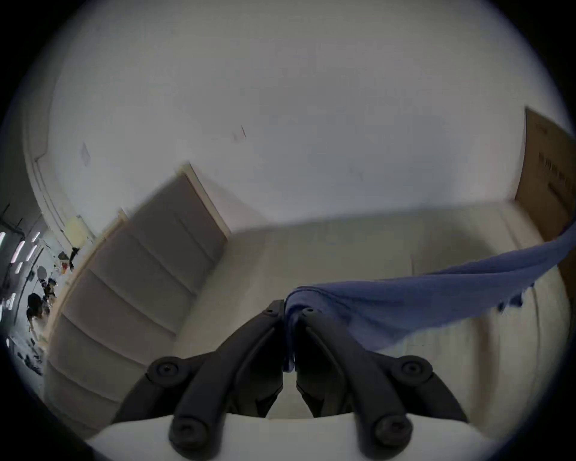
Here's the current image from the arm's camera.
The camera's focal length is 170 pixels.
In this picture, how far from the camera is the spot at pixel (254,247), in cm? Roughly 62.0 cm
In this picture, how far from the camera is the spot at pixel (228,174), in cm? Roughly 58.4 cm
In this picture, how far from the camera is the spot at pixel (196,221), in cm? Roughly 59.6 cm
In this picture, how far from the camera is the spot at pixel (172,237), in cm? Roughly 48.8 cm
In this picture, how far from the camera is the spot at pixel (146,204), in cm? Roughly 41.1 cm
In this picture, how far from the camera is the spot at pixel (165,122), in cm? Roughly 45.3 cm
